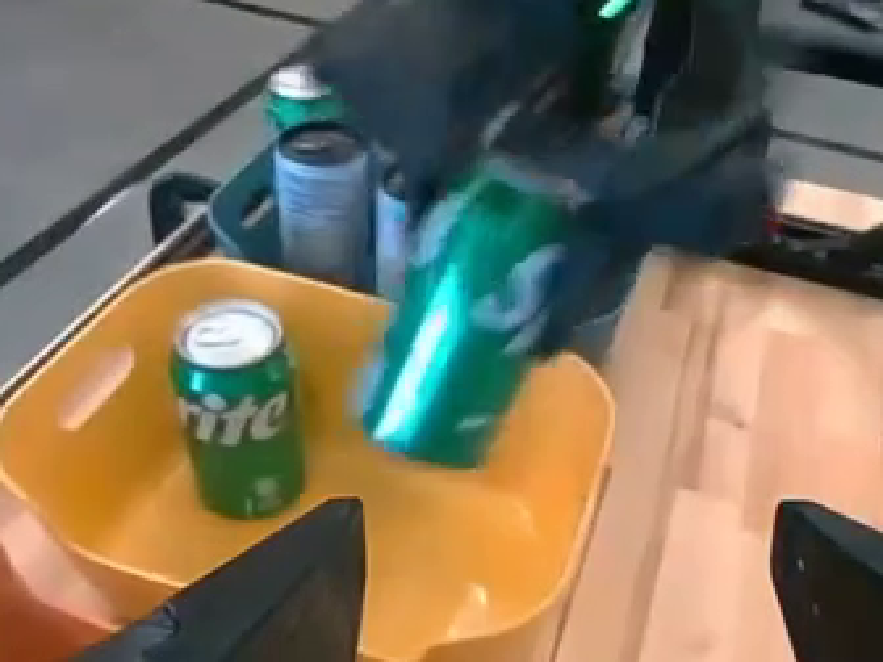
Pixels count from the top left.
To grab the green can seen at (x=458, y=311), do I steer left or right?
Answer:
left
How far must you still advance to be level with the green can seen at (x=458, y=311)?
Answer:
0.194 metres
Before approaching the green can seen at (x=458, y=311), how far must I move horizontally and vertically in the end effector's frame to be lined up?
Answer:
left: 0.024 metres; down: 0.022 metres
